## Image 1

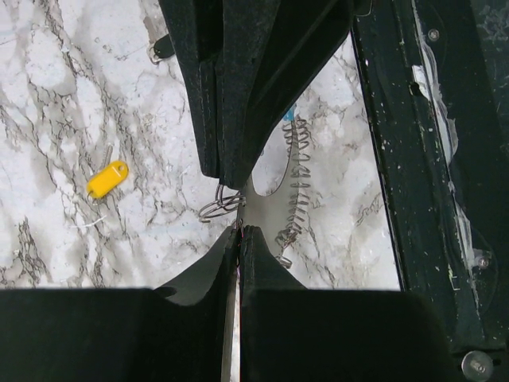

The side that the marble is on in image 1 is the left.
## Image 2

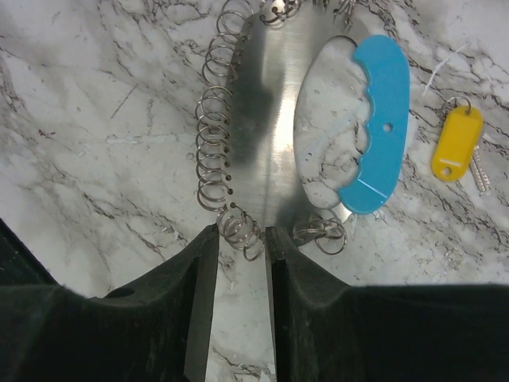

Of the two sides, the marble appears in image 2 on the left.
